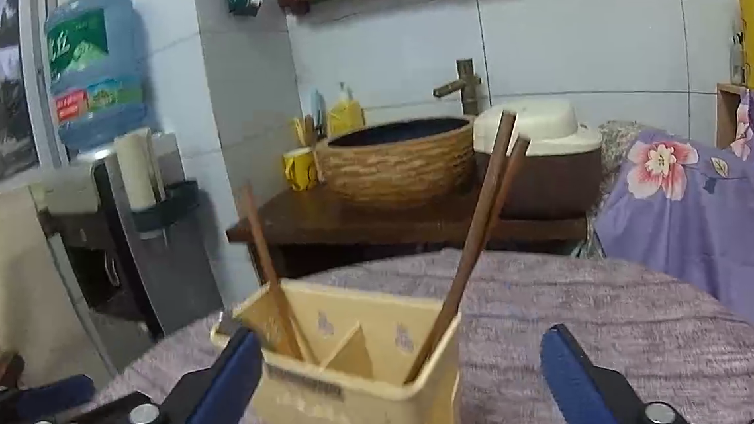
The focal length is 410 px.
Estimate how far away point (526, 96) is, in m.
1.047
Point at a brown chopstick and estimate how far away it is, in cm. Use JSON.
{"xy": [491, 185], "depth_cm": 19.5}
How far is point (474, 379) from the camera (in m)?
0.361
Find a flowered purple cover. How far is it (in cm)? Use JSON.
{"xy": [707, 221], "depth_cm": 54.5}
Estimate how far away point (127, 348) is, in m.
0.890
